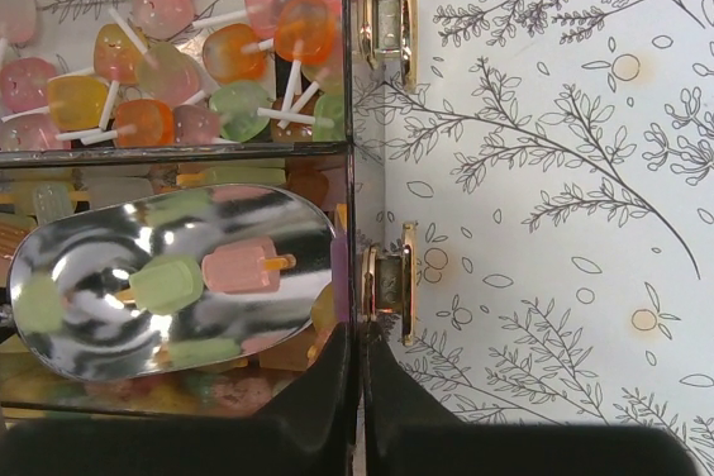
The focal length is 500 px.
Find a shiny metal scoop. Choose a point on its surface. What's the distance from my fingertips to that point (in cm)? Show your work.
Where the fingertips would meet: pixel (357, 334), depth: about 14.9 cm
Shiny metal scoop: pixel (87, 334), depth: about 17.3 cm
Ahead = object depth - fingertip depth = 17.3 - 14.9 = 2.4 cm
Right of the fingertips: about -9.5 cm
Down from the fingertips: about 0.4 cm
Straight-line distance = sqrt(ahead^2 + right^2 + down^2) = sqrt(2.4^2 + (-9.5)^2 + 0.4^2) = 9.8 cm
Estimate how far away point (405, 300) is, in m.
0.15
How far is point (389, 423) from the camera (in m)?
0.08
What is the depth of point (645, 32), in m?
0.17
